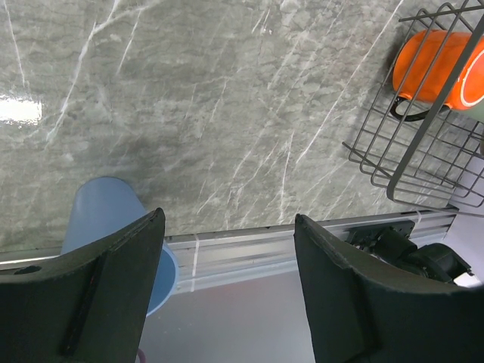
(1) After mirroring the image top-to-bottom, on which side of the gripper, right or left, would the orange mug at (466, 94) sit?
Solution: Right.
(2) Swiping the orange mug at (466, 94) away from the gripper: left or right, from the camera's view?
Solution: Right.
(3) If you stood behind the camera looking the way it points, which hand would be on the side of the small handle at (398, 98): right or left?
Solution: Right.
